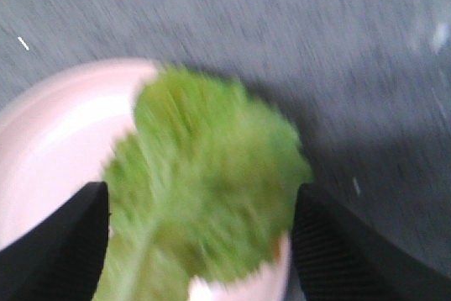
Looking at the gripper, is the pink plate near [55, 135] off to its left or its right? Tell me briefly.

To bring the tool in line with the pink plate near [55, 135], nudge it left.

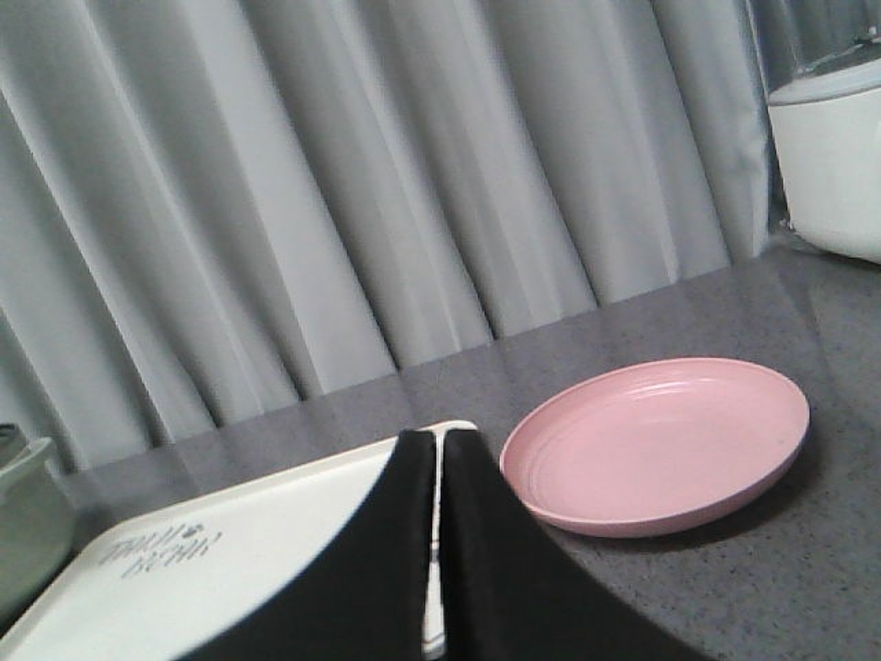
Looking at the gripper, is the pink plate near [650, 448] off to its left or its right? Tell me briefly.

To bring the tool in line with the pink plate near [650, 448], nudge it right.

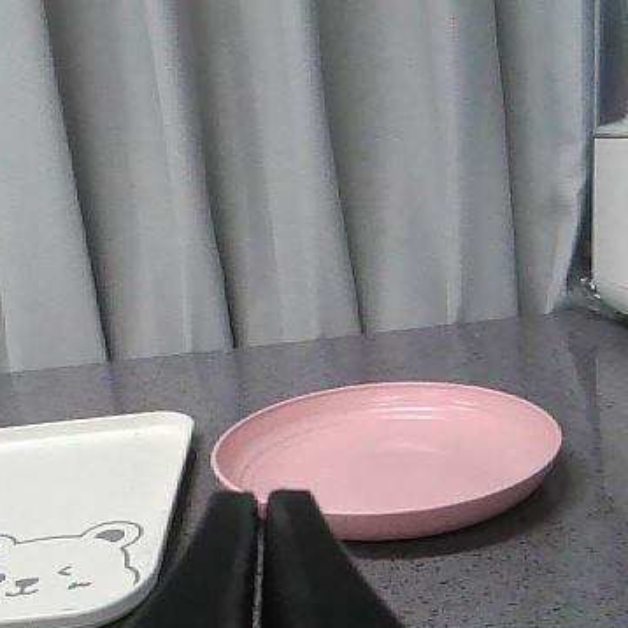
Looking at the gripper, is the tray near [20, 530] off to its left or its right? Tell me briefly.

To bring the tool in line with the tray near [20, 530], nudge it left.

